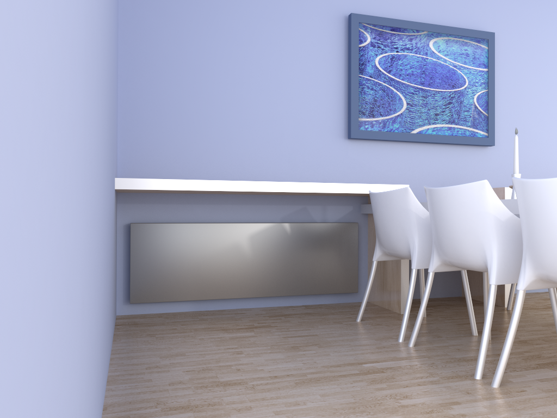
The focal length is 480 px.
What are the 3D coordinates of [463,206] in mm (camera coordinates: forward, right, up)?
(2052, 785, 13)

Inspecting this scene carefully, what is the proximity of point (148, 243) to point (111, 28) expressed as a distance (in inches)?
54.3

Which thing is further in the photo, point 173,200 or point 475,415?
point 173,200

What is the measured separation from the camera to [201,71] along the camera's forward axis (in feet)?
10.6

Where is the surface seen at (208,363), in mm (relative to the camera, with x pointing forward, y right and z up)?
(2083, -304, -668)

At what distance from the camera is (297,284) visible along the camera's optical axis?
333cm

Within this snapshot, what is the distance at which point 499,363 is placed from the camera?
1823mm

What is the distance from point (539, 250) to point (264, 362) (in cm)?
118

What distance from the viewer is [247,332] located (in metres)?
2.64

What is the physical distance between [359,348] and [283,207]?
4.29 ft

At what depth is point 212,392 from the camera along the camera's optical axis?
5.74 feet

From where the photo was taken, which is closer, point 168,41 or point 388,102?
point 168,41

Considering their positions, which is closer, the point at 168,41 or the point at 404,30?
the point at 168,41

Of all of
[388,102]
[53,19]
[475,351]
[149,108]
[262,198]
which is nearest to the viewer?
[53,19]

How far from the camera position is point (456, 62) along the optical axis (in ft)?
12.2

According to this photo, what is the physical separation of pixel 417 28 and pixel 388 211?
1749mm

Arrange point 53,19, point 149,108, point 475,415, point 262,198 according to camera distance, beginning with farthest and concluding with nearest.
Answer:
point 262,198 > point 149,108 > point 475,415 > point 53,19

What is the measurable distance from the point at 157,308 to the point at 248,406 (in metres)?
1.65

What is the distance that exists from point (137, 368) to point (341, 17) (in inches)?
109

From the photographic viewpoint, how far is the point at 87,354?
1021 millimetres

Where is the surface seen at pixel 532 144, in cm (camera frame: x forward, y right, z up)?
(403, 212, 54)

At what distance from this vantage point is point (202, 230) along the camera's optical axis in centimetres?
314

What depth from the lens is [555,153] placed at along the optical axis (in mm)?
4099
